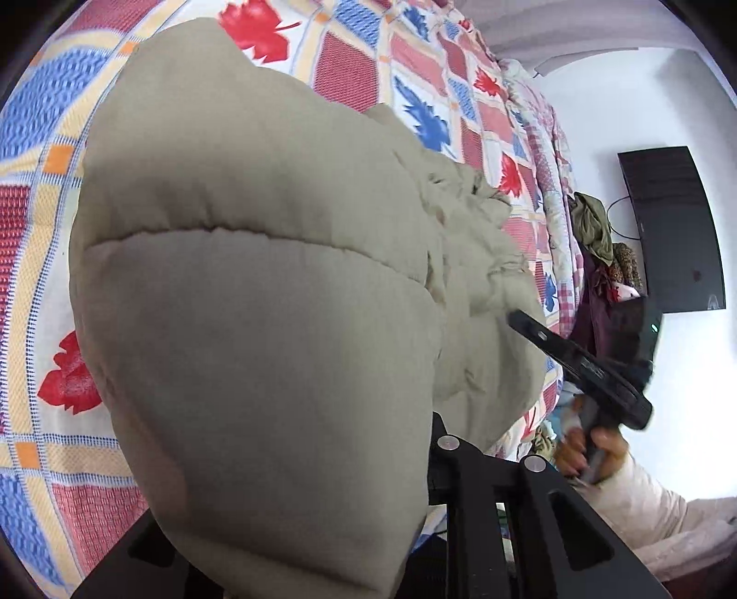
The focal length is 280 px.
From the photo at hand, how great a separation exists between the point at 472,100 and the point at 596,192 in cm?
92.9

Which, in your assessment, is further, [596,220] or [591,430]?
[596,220]

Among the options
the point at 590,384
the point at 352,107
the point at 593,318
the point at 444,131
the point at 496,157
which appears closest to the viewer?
the point at 590,384

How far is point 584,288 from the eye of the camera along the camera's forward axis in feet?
2.342

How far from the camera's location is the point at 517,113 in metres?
0.717

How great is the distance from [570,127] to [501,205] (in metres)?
1.197

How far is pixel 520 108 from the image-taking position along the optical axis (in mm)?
743

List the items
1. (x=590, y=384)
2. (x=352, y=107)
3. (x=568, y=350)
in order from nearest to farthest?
(x=590, y=384) < (x=568, y=350) < (x=352, y=107)

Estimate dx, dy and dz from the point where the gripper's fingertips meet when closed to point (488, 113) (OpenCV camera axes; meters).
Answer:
(0.284, -0.518, 0.382)

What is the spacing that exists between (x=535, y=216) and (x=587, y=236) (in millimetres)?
325

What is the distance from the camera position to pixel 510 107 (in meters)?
0.689

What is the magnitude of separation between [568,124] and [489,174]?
983mm

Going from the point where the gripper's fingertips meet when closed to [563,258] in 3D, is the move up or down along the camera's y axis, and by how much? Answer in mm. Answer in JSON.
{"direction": "up", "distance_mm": 211}

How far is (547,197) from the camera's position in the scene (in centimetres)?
75.1

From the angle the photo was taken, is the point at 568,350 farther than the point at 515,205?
No

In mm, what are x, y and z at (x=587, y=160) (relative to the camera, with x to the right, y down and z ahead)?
(1013, -722, 894)

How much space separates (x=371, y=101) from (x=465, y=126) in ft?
0.860

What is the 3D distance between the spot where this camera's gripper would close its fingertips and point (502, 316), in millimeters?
216

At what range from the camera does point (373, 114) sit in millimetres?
210

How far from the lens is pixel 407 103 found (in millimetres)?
324

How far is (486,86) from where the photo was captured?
20.57 inches

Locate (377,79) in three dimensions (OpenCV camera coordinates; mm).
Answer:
(9, -321, 289)

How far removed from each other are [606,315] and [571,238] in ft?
0.903

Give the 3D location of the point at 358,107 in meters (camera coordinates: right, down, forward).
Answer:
(-0.014, -0.239, 0.265)

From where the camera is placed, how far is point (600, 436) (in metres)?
0.183

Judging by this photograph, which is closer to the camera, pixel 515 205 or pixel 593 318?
pixel 515 205
